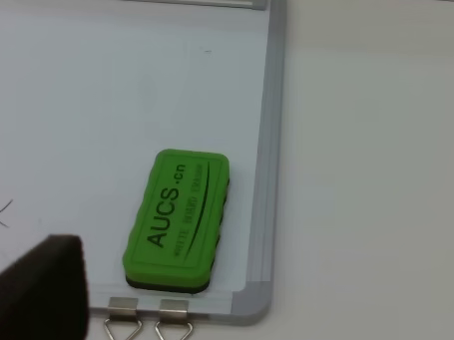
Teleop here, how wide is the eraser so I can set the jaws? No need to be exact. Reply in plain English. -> The eraser: about 0.06m.
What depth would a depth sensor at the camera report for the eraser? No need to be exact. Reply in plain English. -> Depth: 0.42m.
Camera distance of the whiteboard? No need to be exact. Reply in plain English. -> About 0.55m from the camera.
